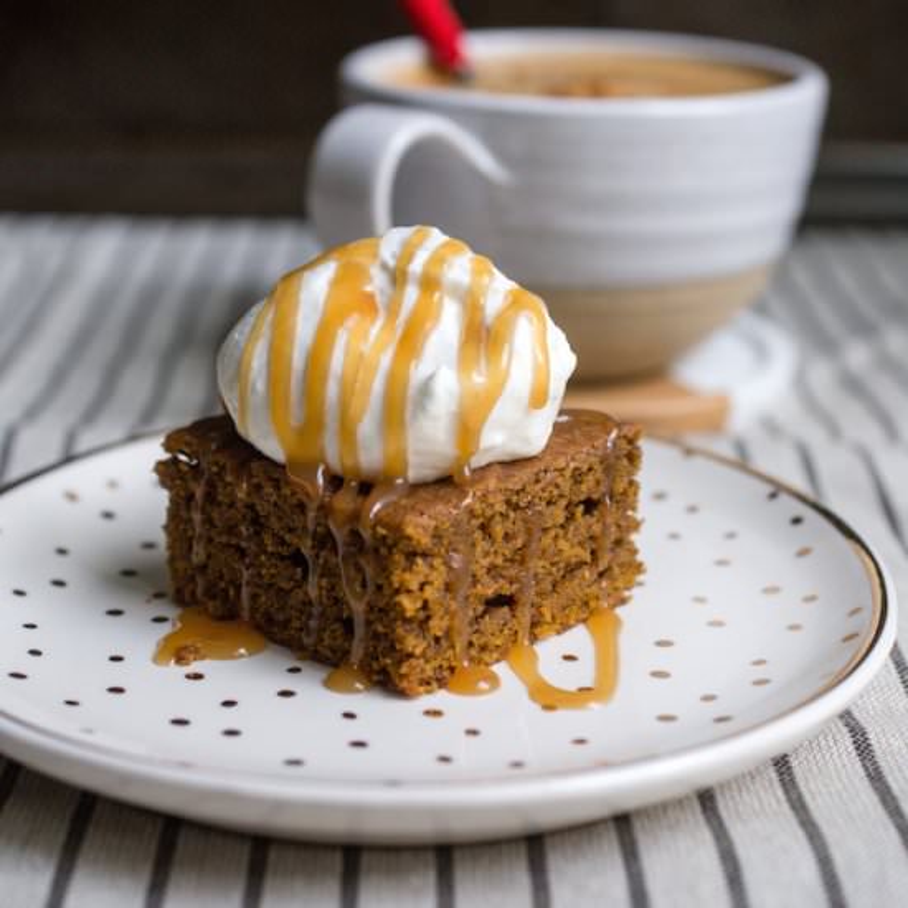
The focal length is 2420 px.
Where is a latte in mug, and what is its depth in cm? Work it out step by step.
Pixel: (596, 75)
Edge pixels: (388, 75), (785, 78)
Apparent span = √((785 − 388)² + (78 − 75)²) = 397 px
Real span ≈ 9.7 cm
Depth = focal length × real span / apparent span = 2420 × 9.7 / 397 = 59.1 cm
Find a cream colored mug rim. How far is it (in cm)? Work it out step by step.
Pixel: (585, 38)
Edge pixels: (340, 68), (826, 78)
Apparent span = √((826 − 340)² + (78 − 68)²) = 486 px
Real span ≈ 11.6 cm
Depth = focal length × real span / apparent span = 2420 × 11.6 / 486 = 57.8 cm
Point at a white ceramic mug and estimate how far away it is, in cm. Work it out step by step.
Pixel: (585, 184)
Edge pixels: (317, 149), (798, 213)
Apparent span = √((798 − 317)² + (213 − 149)²) = 485 px
Real span ≈ 10.8 cm
Depth = focal length × real span / apparent span = 2420 × 10.8 / 485 = 53.9 cm
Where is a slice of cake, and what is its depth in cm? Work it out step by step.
Pixel: (401, 472)
Edge pixels: (170, 433), (633, 545)
Apparent span = √((633 − 170)² + (545 − 433)²) = 476 px
Real span ≈ 8.1 cm
Depth = focal length × real span / apparent span = 2420 × 8.1 / 476 = 41.2 cm
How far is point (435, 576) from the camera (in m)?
0.404
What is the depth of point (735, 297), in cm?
56.8
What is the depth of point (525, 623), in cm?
42.4
